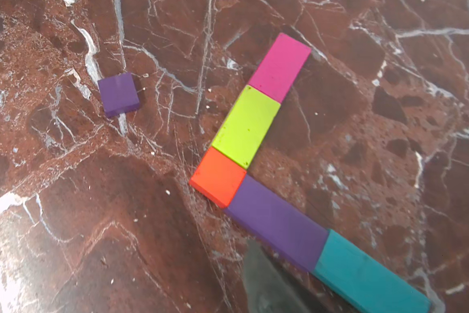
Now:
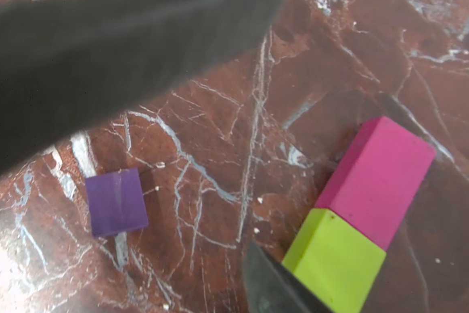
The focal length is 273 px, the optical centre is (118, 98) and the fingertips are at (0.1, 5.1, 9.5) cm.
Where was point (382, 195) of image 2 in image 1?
[279, 74]
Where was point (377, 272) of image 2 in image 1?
[276, 114]
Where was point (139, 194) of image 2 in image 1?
[132, 86]
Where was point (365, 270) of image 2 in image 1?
[269, 113]
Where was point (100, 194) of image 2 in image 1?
[107, 87]
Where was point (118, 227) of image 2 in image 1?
[120, 105]
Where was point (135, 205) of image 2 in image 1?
[130, 92]
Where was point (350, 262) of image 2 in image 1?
[259, 110]
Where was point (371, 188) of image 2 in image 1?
[272, 71]
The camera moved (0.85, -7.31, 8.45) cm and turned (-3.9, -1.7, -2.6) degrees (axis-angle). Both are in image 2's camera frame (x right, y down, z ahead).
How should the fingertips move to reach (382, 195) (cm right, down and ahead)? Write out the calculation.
Same point in image 1: (279, 74)
Lens distortion: small
With the camera's turn undone = (279, 74) rotated by (3.9, 1.7, 2.6) degrees = (293, 62)
Disparity in y = 62 - 195 = -133 px
Pixels from centre = 62 - 98 = -36 px
Depth = (focal length · move down - pixels from centre · move ahead) / disparity = (273 · (-7.31) - (-36) · 8.45) / (-133) = (-1995.63 - (-304.2)) / (-133) = -1691.43 / (-133) = 12.7 cm
Right of the camera ≈ 12.3 cm
Down from the camera ≈ 4.3 cm
Offset = (right, down, depth) - fingertips = (12.3, 4.3, 12.7) - (0.1, 5.1, 9.5) = (12.2, -0.8, 3.2) cm
Between the fingers? no
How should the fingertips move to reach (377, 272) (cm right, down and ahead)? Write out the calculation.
Same point in image 1: (276, 114)
Lens distortion: small
With the camera's turn undone = (276, 114) rotated by (3.9, 1.7, 2.6) degrees = (286, 103)
Disparity in y = 103 - 272 = -169 px
Pixels from centre = 103 - 98 = 5 px
Depth = (focal length · move down - pixels from centre · move ahead) / disparity = (273 · (-7.31) - 5 · 8.45) / (-169) = (-1995.63 - 42.25) / (-169) = -2037.88 / (-169) = 12.1 cm
Right of the camera ≈ 11.6 cm
Down from the camera ≈ 7.2 cm
Offset = (right, down, depth) - fingertips = (11.6, 7.2, 12.1) - (0.1, 5.1, 9.5) = (11.5, 2.1, 2.6) cm
Between the fingers? no
